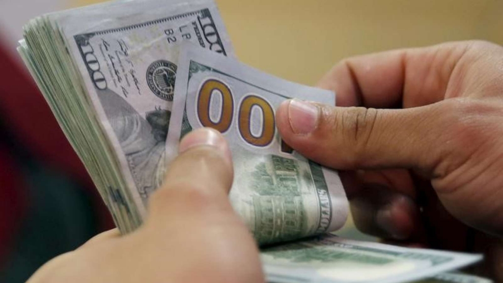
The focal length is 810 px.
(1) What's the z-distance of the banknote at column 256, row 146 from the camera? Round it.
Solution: 33 centimetres
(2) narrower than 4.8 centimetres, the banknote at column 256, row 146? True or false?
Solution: False
